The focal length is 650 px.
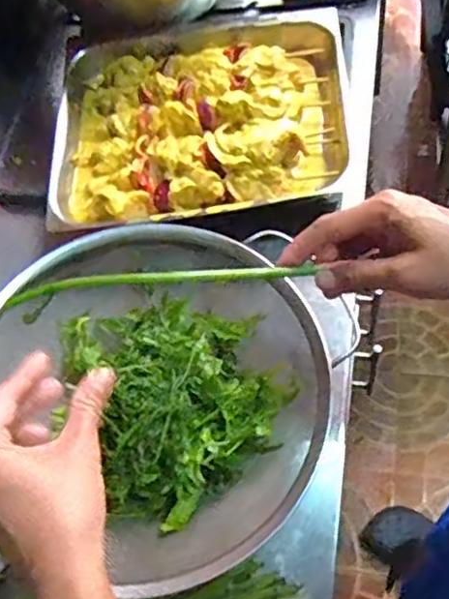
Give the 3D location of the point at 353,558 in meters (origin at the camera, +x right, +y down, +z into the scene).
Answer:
(0.239, 0.479, 1.199)

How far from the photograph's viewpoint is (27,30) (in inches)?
27.61

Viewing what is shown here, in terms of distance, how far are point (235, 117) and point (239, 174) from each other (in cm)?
6.8

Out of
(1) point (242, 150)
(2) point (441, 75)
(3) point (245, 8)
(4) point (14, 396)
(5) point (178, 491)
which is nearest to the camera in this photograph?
(4) point (14, 396)

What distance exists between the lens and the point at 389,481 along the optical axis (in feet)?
4.13

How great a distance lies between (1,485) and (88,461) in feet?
0.14

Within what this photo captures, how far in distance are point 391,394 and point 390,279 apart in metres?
1.02

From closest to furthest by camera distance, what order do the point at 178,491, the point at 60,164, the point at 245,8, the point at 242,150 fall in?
the point at 178,491 < the point at 242,150 < the point at 60,164 < the point at 245,8

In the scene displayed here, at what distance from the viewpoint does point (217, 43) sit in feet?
2.13

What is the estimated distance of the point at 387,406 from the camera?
1.32 metres

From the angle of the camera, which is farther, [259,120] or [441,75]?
[441,75]

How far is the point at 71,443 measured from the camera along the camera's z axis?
0.35 metres

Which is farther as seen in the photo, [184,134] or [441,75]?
[441,75]

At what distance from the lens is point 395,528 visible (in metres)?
1.19

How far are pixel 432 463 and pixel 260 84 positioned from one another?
89.7 centimetres

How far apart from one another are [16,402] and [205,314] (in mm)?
206

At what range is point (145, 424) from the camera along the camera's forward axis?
1.525 feet

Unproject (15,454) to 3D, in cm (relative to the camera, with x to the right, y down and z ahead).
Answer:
(-10.5, 7.8, 33.2)

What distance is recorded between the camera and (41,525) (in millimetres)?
314

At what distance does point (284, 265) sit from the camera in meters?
0.39

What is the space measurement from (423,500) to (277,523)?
88.5cm

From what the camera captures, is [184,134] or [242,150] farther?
[184,134]

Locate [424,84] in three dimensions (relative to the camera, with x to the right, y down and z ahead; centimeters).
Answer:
(48.1, -51.7, 152.8)
